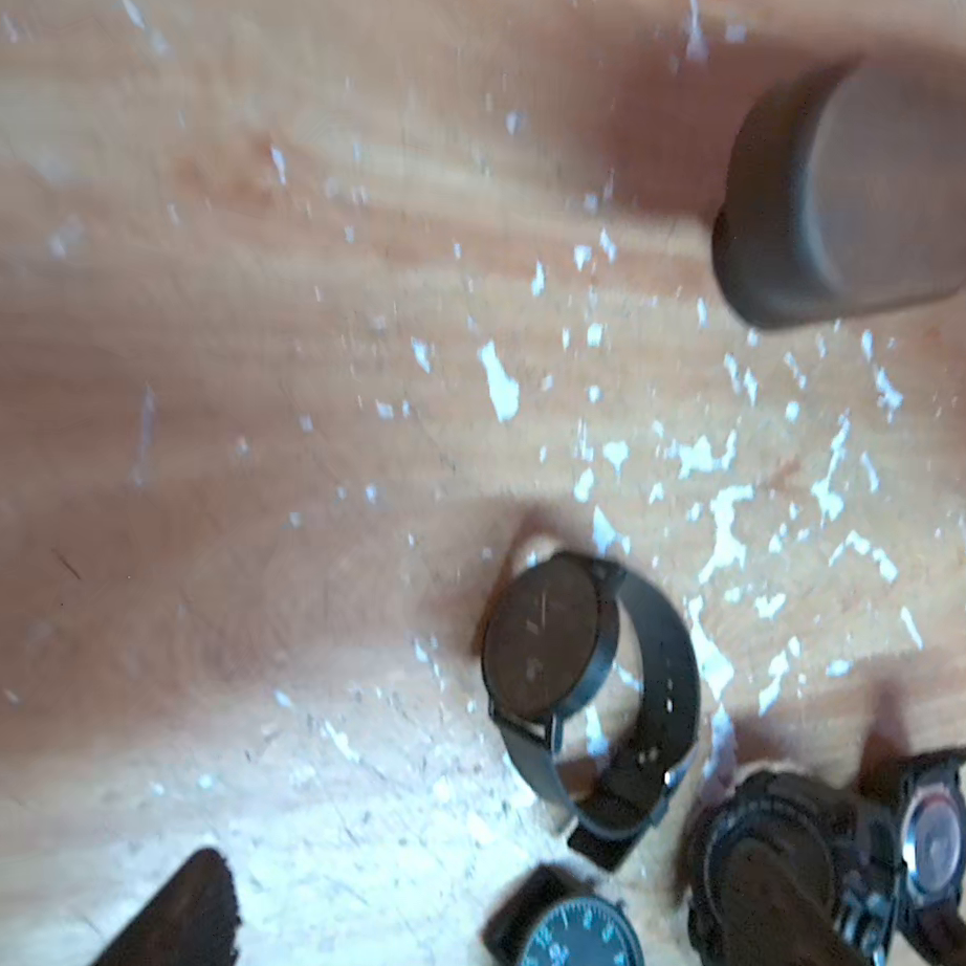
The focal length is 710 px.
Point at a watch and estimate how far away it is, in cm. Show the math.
Position in the image: (556, 615)
Endpoints: (519, 575), (669, 799)
Span in pixels = √((669 - 519)² + (799 - 575)²) = 270 px
Physical span ≈ 7.2 cm
Depth = focal length · physical span / span in pixels = 710 · 7.2 / 270 = 18.9 cm
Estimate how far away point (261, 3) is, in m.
0.17
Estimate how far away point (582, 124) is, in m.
0.22
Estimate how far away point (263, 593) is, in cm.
16.8
